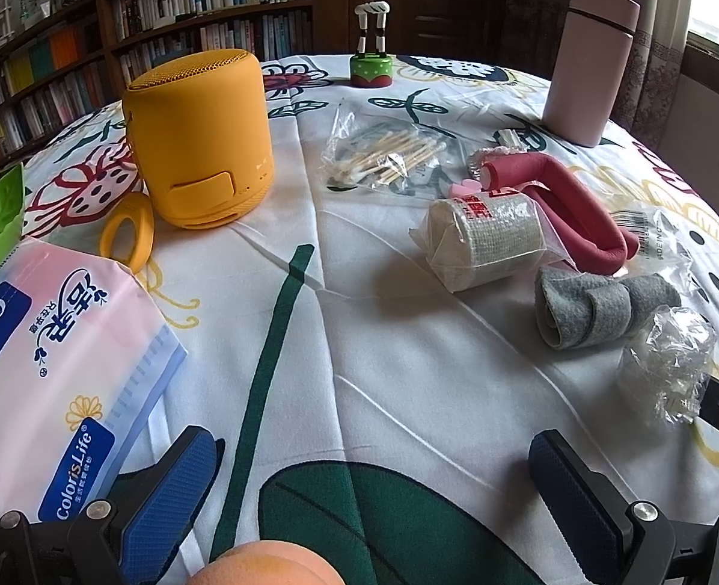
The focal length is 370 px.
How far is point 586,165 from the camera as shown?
244mm

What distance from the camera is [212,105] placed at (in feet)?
0.435

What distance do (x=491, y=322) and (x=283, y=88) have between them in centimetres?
33.5

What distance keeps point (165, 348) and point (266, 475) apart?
0.053 m

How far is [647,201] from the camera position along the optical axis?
22.1 cm

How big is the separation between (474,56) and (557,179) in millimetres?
1695

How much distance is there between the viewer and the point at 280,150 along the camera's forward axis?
0.234 m

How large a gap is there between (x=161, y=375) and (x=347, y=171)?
0.477 feet

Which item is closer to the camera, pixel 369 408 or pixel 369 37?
pixel 369 408

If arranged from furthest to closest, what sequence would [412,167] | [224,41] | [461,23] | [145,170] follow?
[461,23] → [224,41] → [412,167] → [145,170]

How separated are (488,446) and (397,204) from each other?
0.129 meters

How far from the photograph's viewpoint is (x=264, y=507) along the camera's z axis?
0.093 m

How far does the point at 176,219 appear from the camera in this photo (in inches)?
6.58

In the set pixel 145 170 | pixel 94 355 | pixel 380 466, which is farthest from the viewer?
pixel 145 170

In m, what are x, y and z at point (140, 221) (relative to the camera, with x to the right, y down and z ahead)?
(-0.105, -0.036, 0.154)

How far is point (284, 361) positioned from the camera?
0.127 meters

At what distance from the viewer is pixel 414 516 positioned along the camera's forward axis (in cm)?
9.1

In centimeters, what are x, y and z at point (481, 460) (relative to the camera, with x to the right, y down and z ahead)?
(3.8, 5.2, 10.2)

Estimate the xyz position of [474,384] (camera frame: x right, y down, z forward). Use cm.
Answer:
(4.0, 3.1, 12.1)

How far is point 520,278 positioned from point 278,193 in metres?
0.134

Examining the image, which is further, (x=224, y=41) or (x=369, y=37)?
(x=224, y=41)

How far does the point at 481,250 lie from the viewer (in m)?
0.127

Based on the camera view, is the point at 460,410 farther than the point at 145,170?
No
